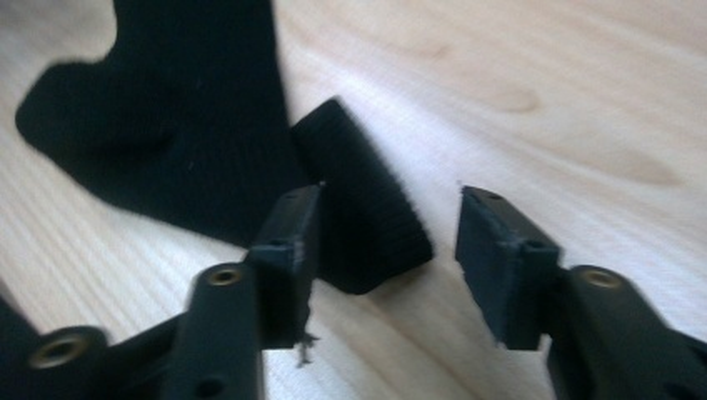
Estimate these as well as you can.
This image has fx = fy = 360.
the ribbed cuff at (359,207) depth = 0.113 metres.
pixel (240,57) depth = 0.163 metres.
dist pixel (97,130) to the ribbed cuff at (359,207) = 0.115 metres.
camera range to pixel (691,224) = 0.116 metres.
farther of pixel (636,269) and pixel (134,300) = Pixel (134,300).
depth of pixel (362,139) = 0.131 metres.
